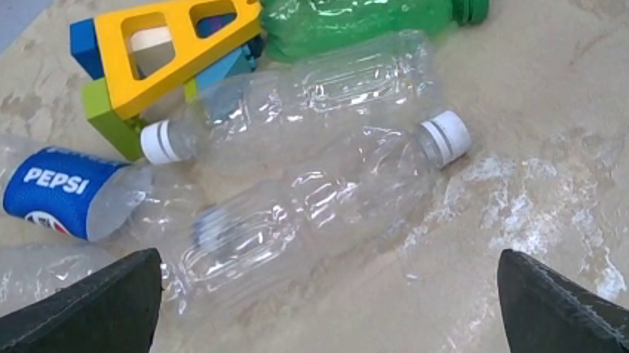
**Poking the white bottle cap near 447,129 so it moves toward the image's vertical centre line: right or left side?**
Right

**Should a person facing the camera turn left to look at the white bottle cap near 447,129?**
Yes

